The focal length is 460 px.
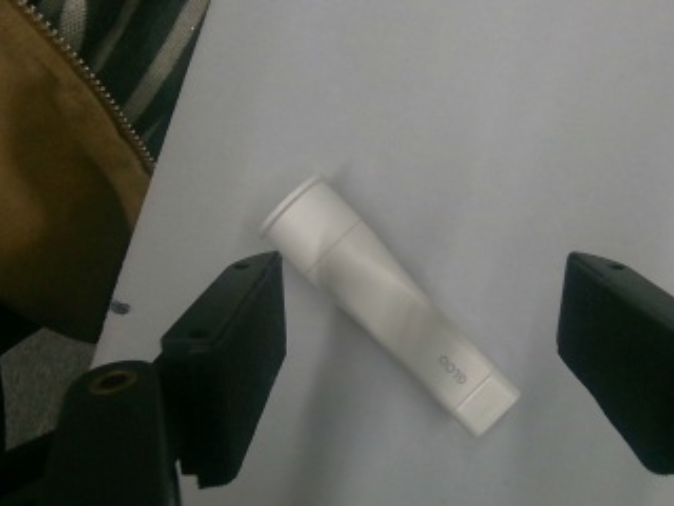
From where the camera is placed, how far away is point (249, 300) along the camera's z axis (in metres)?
0.08

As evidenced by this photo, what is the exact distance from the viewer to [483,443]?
15.1cm

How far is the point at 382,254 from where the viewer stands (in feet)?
0.42

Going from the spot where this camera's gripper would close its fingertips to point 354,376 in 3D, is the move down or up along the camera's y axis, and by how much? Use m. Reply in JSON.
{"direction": "down", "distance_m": 0.034}

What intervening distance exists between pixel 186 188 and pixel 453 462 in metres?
0.13

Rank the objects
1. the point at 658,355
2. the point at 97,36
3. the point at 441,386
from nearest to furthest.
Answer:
the point at 658,355
the point at 441,386
the point at 97,36

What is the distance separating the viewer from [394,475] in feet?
0.50

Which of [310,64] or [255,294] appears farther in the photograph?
[310,64]

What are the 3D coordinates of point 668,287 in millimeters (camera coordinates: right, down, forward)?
(113, 12, 147)

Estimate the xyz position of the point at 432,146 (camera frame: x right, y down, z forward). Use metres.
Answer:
(0.032, -0.035, 0.148)

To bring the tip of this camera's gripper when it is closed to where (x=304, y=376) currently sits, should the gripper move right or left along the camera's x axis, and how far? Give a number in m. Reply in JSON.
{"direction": "left", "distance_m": 0.029}

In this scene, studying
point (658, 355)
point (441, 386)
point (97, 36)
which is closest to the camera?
point (658, 355)

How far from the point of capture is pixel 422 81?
0.15 m

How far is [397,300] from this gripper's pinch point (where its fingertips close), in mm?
18

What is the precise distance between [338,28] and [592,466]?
0.559 feet

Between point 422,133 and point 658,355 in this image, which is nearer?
point 658,355

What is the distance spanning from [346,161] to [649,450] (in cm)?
11.1

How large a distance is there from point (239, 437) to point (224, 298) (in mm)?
23

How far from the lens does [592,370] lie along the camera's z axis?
86mm

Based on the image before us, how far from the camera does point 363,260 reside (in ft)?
0.42

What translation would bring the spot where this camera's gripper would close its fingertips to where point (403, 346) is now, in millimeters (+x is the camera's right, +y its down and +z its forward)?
(1, 20, 19)

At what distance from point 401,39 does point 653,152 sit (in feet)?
0.30

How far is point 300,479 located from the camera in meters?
0.15

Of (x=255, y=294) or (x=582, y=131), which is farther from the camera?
(x=582, y=131)

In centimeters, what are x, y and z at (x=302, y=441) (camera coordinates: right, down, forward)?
(-1.1, 6.3, 15.3)

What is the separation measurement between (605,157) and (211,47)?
134 millimetres

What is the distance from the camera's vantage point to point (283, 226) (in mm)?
131
